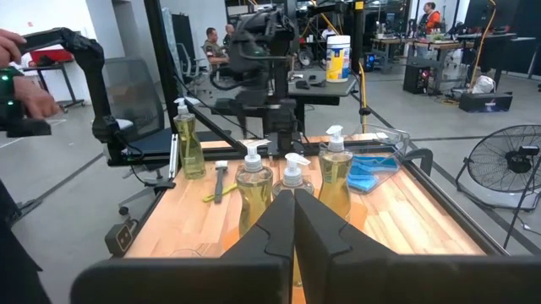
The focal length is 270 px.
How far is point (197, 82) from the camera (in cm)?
571.3
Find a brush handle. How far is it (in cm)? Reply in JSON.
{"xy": [218, 190], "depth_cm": 77.1}
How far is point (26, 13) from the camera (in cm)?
468.5
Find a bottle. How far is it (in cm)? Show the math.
Position in the image: (190, 152)
Edge pixels: (179, 98), (196, 178)
Apparent size = √((196 − 179)² + (178 − 98)²) = 82 px
Real size ≈ 25.0 cm
Distance from the camera = focal length × real size ÷ apparent size = 270 × 25.0 ÷ 82 = 82.3 cm
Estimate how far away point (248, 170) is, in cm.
44.3
